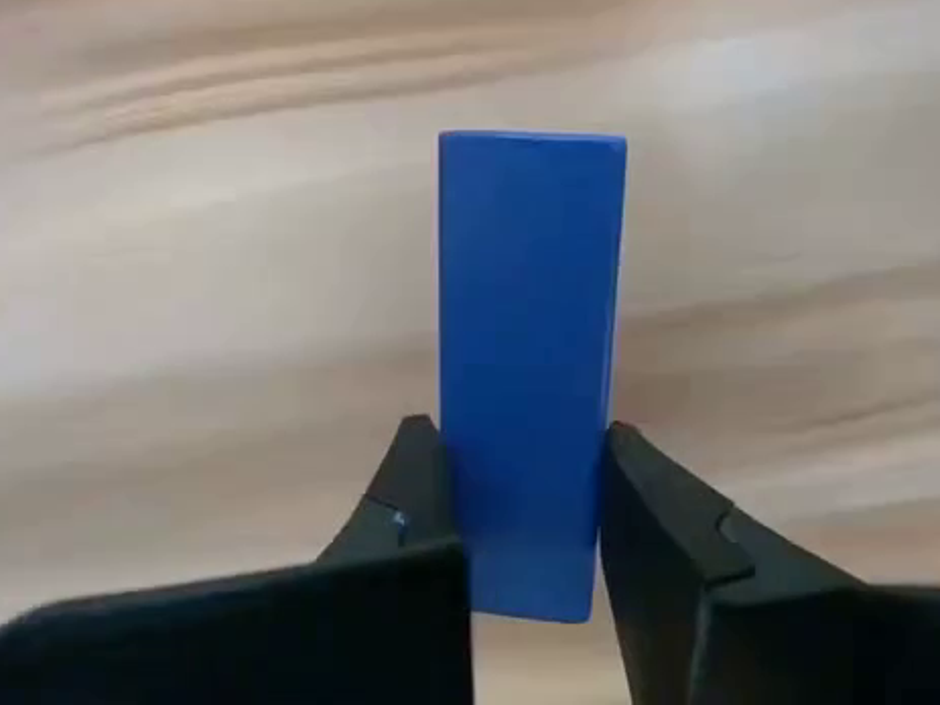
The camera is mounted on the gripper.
Grasp planning: width of the bright blue block @ (532,185)? (in inches) about 0.9 inches
What is the maximum extent of the bright blue block @ (532,185)? (in inches) about 2.8 inches
please estimate depth for the bright blue block @ (532,185)
(in inches) about 3.3 inches
